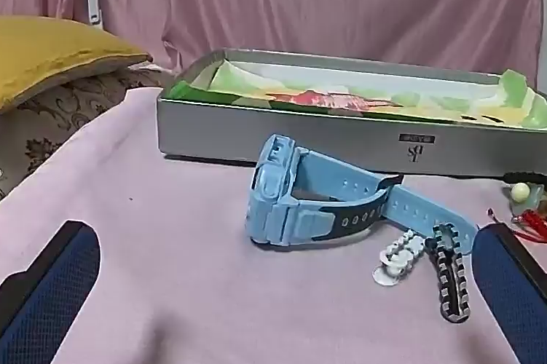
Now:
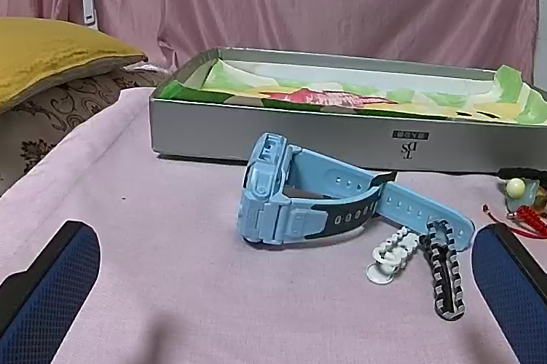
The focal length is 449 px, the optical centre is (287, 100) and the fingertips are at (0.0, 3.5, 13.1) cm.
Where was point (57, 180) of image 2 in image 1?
[64, 180]
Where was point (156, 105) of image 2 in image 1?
[164, 105]
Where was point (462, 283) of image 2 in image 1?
[467, 286]
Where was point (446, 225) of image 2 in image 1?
[452, 228]
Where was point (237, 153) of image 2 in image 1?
[244, 154]
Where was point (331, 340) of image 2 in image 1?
[338, 343]
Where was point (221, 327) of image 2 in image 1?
[230, 330]
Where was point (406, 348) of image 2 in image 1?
[412, 351]
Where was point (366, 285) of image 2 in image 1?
[372, 287]
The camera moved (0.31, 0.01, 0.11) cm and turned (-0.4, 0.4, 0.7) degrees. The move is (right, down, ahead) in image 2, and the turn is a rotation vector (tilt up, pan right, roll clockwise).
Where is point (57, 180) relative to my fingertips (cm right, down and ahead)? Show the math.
In image 1: (64, 180)
Lens distortion: too large to triangulate
Estimated depth ~ 22.8 cm
Right of the camera ~ -13.0 cm
Down from the camera ~ 4.6 cm
Offset = (right, down, depth) - fingertips = (-13.0, 4.6, 22.8) - (0.0, 3.5, 13.1) = (-13.0, 1.1, 9.7) cm
Between the fingers? no
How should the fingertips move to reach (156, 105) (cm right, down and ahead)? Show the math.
In image 1: (164, 105)
Lens distortion: small
Corrected for the turn = (164, 105) rotated by (0.4, -0.4, -0.7) degrees = (161, 103)
Disparity in x = 161 - 156 = 5 px, too small to triangulate
Estimated depth ~ 26.6 cm
Right of the camera = (x - centre x) * depth / focal length = (156 - 287) * 26.6 / 449 = -7.8 cm
Down from the camera = (y - centre y) * depth / focal length = (105 - 100) * 26.6 / 449 = 0.3 cm
Offset = (right, down, depth) - fingertips = (-7.8, 0.3, 26.6) - (0.0, 3.5, 13.1) = (-7.8, -3.2, 13.5) cm
Between the fingers? no
